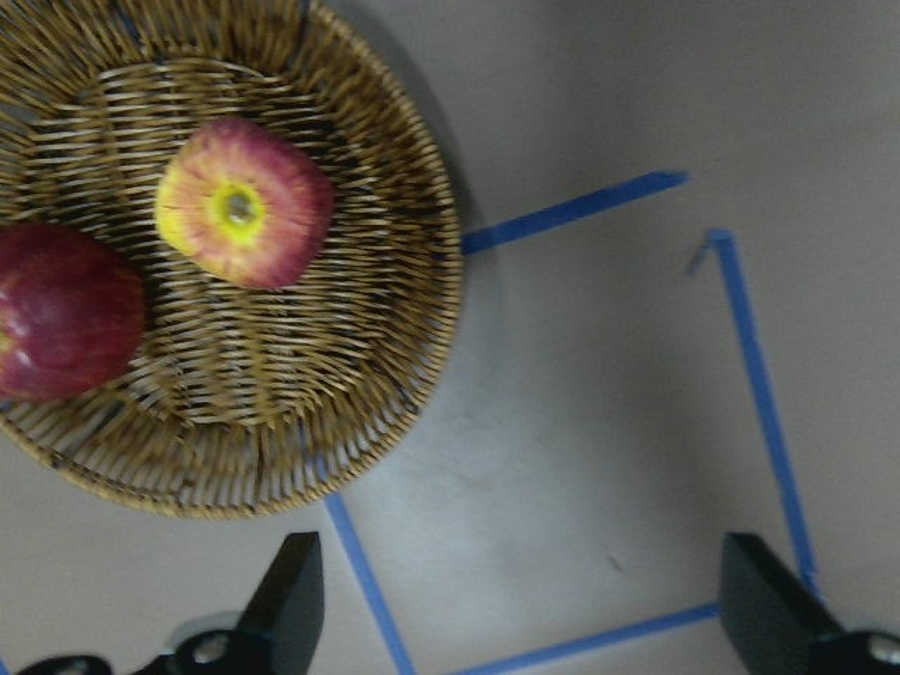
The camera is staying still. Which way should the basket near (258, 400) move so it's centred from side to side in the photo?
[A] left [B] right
[B] right

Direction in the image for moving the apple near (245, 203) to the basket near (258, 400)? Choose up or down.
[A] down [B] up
[A] down

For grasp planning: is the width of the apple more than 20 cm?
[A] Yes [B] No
[B] No

